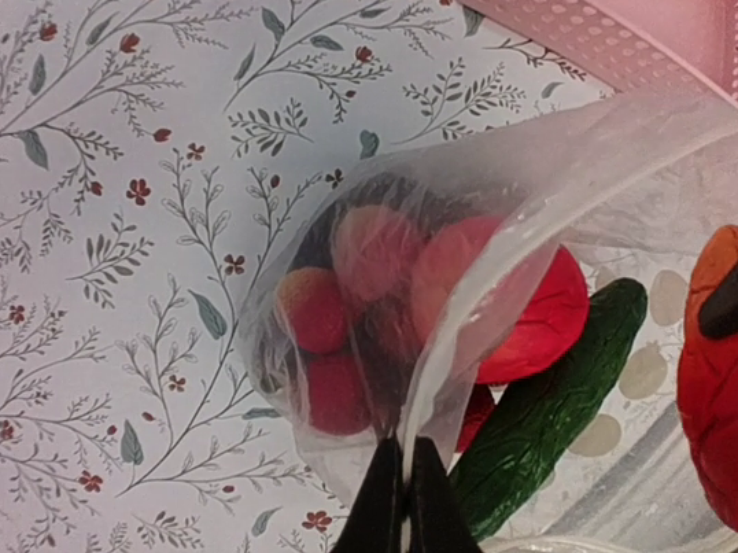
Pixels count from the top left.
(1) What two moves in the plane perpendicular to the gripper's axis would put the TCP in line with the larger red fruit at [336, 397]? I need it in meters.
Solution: left by 0.029 m, then down by 0.059 m
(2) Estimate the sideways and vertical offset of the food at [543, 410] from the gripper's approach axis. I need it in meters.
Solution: right by 0.051 m, then down by 0.044 m
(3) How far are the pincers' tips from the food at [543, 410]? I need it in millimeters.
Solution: 84 mm
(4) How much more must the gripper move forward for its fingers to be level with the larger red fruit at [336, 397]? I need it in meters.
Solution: 0.072 m
